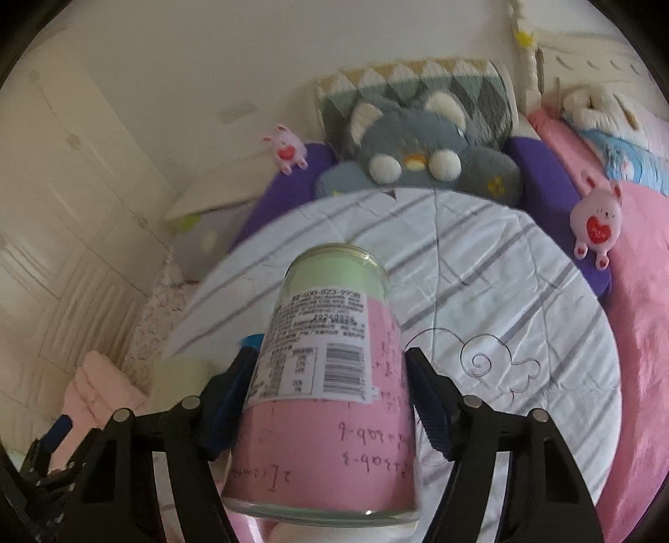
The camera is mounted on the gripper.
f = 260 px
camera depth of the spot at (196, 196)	130.4 cm
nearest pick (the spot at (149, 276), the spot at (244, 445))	the spot at (244, 445)
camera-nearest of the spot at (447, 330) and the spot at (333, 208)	the spot at (447, 330)
